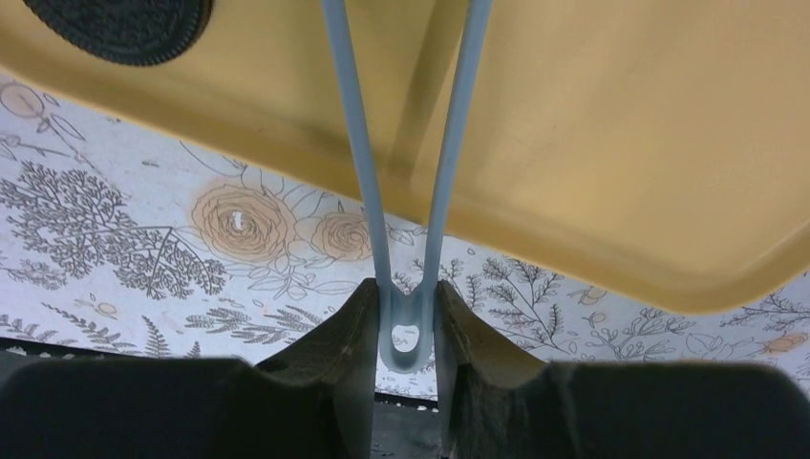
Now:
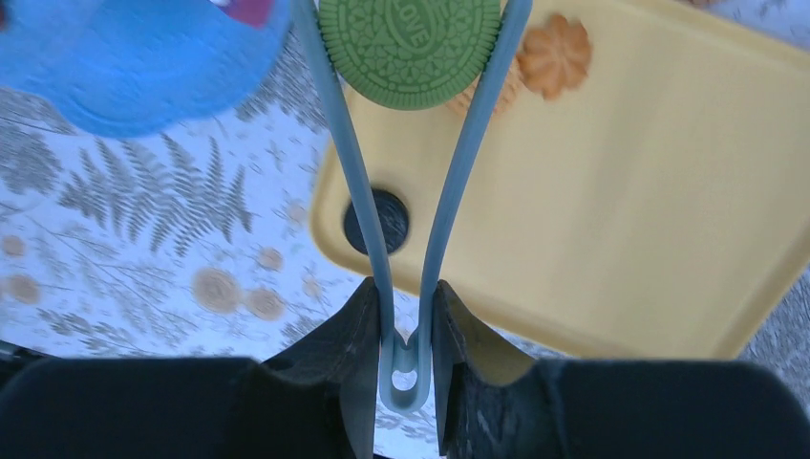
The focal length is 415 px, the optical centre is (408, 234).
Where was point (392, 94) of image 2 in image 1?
moved
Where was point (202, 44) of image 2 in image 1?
out of view
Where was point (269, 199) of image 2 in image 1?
out of view
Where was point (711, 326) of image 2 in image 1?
out of view
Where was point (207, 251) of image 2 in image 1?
out of view
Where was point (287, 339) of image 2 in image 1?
[19, 213]
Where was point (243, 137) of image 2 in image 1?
out of view
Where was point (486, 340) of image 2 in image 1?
on the gripper
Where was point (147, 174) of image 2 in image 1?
out of view
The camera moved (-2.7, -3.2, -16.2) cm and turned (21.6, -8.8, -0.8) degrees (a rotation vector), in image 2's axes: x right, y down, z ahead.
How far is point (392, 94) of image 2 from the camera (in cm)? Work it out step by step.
Match in image 1: it moved, so can't triangulate
Depth by eye ≈ 10.3 cm
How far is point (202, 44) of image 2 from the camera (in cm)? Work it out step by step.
Match in image 1: out of view, so can't triangulate
Depth by eye ≈ 26.3 cm
